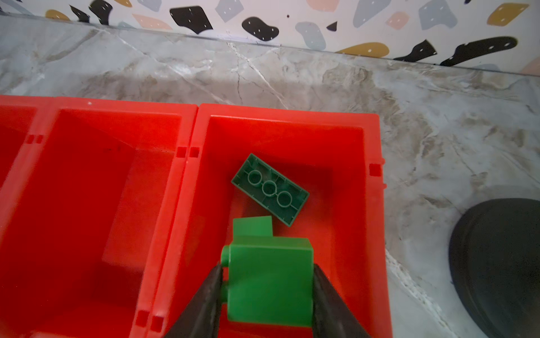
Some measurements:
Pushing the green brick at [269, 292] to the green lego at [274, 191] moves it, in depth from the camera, farther
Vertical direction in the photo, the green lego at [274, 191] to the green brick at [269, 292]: down.
